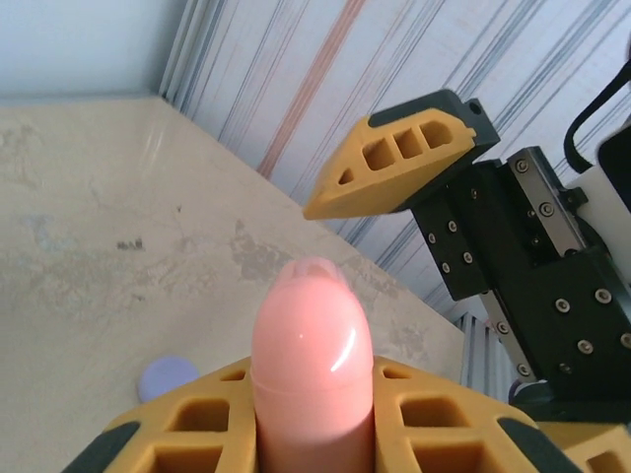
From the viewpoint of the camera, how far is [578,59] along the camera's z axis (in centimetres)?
53.1

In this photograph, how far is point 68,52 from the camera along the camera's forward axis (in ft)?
2.05

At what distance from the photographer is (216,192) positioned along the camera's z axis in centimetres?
59.1

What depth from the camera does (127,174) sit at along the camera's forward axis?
0.52m

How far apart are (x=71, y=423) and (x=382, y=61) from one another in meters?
0.62

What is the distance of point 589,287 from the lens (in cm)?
13.4

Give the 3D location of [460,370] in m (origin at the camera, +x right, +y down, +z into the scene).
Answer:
(0.223, 0.203, 0.569)

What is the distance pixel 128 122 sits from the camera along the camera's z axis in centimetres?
61.4

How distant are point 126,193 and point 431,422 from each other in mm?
499

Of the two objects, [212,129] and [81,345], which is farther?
[212,129]

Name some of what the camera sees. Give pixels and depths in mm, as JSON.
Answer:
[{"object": "purple case", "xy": [168, 377], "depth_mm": 319}]

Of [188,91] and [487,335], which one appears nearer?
[487,335]

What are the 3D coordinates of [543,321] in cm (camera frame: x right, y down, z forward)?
(9.3, 3.5, 15.2)

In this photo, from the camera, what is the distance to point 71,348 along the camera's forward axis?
31.6 cm

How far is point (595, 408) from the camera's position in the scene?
13.5 cm

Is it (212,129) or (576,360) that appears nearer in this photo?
(576,360)

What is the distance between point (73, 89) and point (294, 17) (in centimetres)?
41.1
